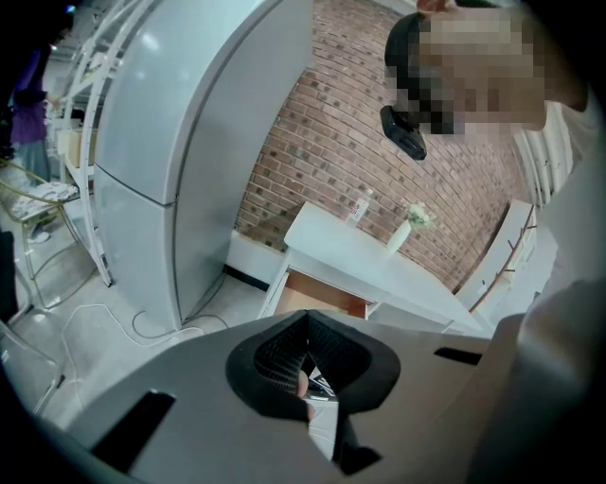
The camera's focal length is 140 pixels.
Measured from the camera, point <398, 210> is 0.79 meters away.
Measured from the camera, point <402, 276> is 0.48 meters away.
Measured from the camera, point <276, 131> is 0.66 meters away.
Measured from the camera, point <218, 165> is 0.40 meters away.
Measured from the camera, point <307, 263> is 0.34 meters away.
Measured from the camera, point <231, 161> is 0.46 meters away.
